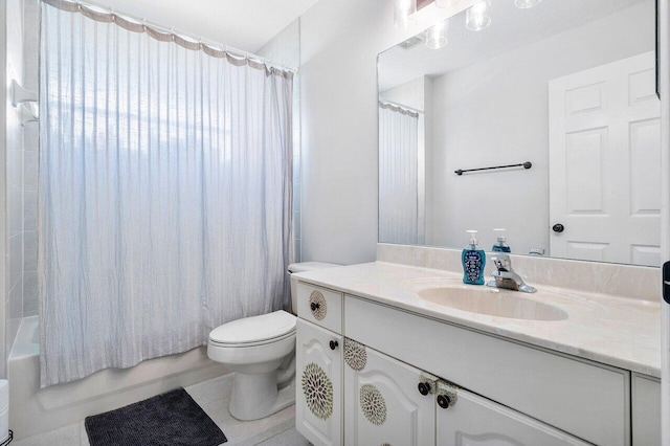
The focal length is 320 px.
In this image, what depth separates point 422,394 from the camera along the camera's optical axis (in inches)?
34.9

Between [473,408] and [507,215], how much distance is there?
739 mm

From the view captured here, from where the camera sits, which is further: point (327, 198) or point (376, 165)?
point (327, 198)

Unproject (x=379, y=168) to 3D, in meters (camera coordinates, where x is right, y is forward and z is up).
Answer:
(0.24, 1.73, 0.30)

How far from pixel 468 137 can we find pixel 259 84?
1446 mm

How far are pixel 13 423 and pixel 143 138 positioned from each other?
4.79ft

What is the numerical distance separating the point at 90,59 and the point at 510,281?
84.1 inches

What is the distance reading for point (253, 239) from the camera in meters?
2.11

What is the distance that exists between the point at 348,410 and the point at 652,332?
0.88 meters

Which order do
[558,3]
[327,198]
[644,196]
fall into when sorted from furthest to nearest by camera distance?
[327,198] → [558,3] → [644,196]

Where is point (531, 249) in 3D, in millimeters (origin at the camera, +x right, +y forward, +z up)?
(715, 1174, -97)

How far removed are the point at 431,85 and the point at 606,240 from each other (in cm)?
92

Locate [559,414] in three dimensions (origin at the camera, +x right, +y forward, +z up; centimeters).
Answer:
(45, 65, -38)

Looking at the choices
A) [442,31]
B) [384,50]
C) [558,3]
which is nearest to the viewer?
[558,3]

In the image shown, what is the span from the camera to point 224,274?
6.59 feet

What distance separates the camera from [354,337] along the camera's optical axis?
1.12 metres

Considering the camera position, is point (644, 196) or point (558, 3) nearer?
point (644, 196)

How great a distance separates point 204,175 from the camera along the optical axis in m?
1.93

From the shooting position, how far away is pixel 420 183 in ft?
5.01

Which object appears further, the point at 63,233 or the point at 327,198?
the point at 327,198

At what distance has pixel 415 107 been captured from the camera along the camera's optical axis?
1543 mm

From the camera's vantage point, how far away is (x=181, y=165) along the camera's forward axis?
186 centimetres

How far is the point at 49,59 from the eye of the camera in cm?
151
